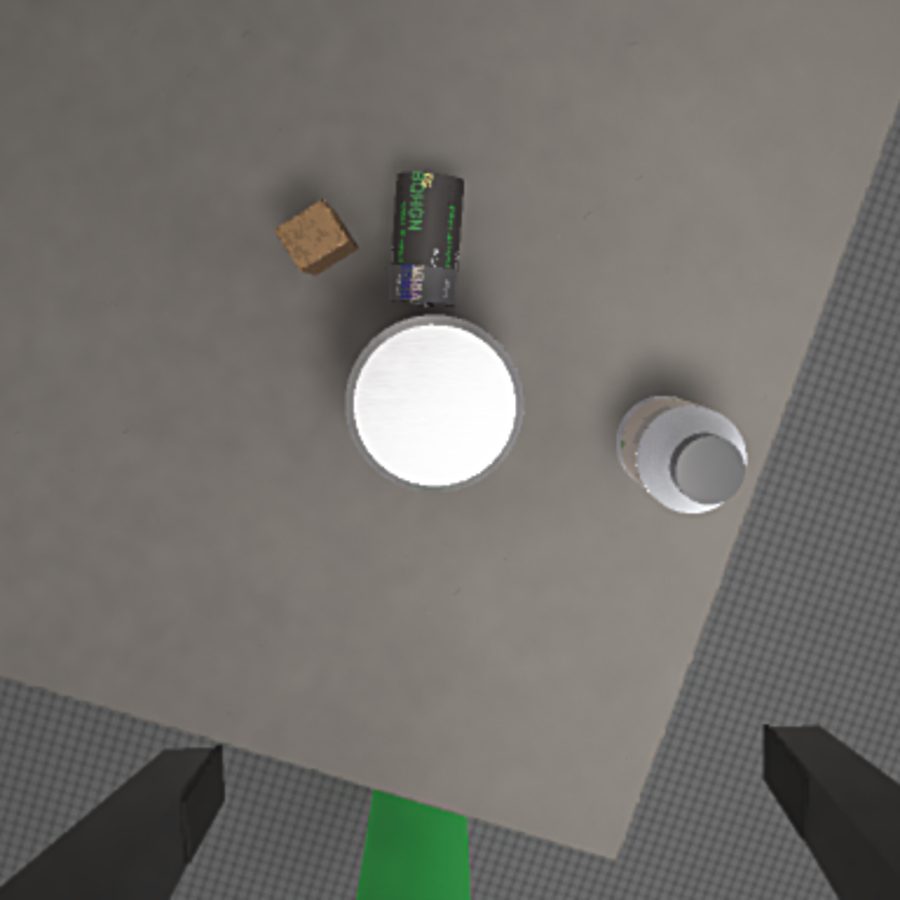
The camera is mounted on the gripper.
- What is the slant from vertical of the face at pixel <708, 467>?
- 90°
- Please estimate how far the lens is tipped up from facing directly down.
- 7°
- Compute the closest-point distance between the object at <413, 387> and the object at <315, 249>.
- 4 centimeters
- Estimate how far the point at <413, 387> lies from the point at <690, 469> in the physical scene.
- 12 centimeters
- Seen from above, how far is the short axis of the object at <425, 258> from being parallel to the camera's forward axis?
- 86°
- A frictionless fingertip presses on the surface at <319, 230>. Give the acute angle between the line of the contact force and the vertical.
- 1°
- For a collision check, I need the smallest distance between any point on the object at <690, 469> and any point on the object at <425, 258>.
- 10 centimeters
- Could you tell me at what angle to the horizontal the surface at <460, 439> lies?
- 0°
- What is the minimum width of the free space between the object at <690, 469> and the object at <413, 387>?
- 6 centimeters
